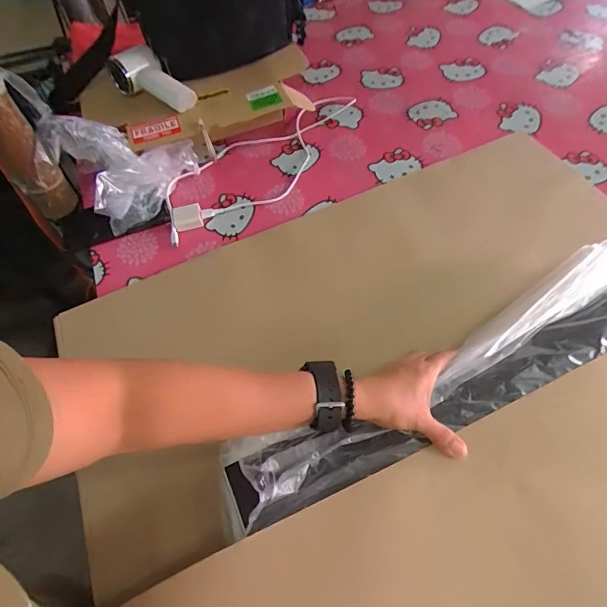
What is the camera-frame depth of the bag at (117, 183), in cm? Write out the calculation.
Edge pixels: (52, 115), (144, 224)
Real span across the view ≈ 21.4 cm
Apparent span = √((144 − 52)² + (224 − 115)²) = 143 px
Focal length ≈ 430 px
Depth = focal length × real span / apparent span = 430 × 21.4 / 143 = 64.3 cm
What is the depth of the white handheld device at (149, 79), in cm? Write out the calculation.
Edge pixels: (119, 52), (182, 113)
Real span across the view ≈ 14.8 cm
Apparent span = √((182 − 119)² + (113 − 52)²) = 88 px
Depth = focal length × real span / apparent span = 430 × 14.8 / 88 = 72.3 cm
